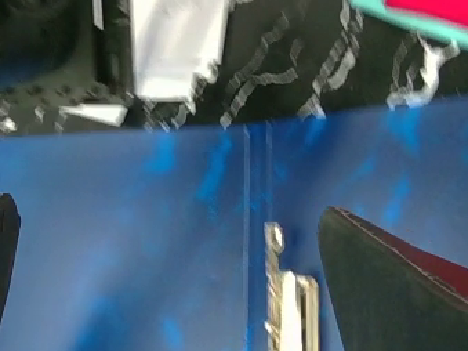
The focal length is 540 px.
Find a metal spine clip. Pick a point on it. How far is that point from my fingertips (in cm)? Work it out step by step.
Where the fingertips would meet: at (162, 220), depth: about 14.9 cm
Metal spine clip: at (293, 295), depth: about 33.0 cm
Forward = object depth - fingertip depth = 33.0 - 14.9 = 18.1 cm
Right of the fingertips: about 7.8 cm
Down from the fingertips: about 6.9 cm
Distance = sqrt(forward^2 + right^2 + down^2) = sqrt(18.1^2 + 7.8^2 + 6.9^2) = 20.9 cm
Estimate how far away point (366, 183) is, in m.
0.34
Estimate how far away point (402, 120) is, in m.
0.33
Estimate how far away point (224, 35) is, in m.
0.42
